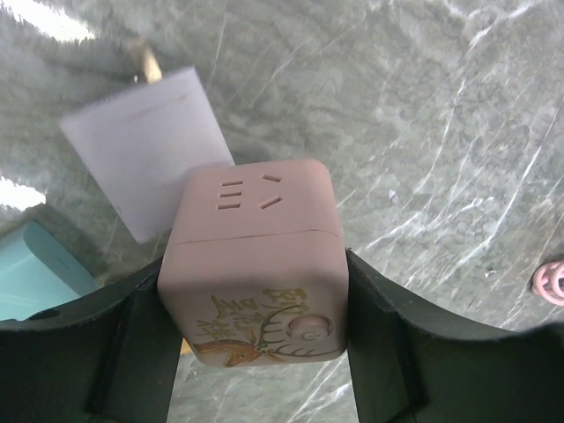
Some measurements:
Operator: Would cropping away the right half of this picture keep the white plug block at (x=145, y=159) in view?
Robot: yes
Operator: From the camera's perspective, should a hand pushing the white plug block at (x=145, y=159) sideways away from the gripper start on its right or left side?
Robot: right
